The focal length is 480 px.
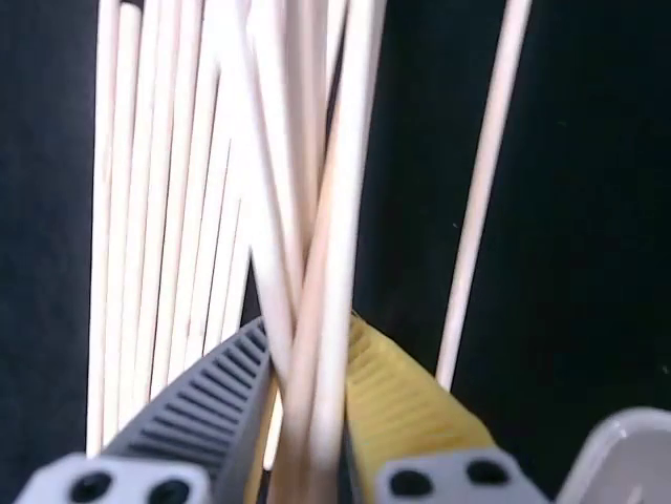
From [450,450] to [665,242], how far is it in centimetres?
11.4

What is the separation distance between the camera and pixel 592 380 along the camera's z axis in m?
0.168

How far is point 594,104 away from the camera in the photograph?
13.4 centimetres

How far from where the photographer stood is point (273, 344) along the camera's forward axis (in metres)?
0.112

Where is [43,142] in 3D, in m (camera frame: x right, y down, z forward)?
(-0.084, -0.031, 0.143)

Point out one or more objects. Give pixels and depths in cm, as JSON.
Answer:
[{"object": "loose chopstick", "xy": [481, 200], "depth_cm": 14.7}]

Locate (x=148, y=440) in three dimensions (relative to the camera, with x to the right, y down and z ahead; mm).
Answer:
(-31, 34, 83)

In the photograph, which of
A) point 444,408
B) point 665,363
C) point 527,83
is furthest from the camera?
point 665,363

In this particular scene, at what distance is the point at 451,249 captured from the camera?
15.5cm

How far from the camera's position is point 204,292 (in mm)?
154

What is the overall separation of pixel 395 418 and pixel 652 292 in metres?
0.115

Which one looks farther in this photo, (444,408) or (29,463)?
(29,463)

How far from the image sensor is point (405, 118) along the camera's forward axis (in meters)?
0.141

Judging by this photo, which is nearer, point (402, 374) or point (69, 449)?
point (402, 374)

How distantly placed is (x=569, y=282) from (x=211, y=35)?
13.2 cm

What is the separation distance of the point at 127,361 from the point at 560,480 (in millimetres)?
167

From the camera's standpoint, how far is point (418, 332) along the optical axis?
0.540 ft

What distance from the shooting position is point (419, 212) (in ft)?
0.495
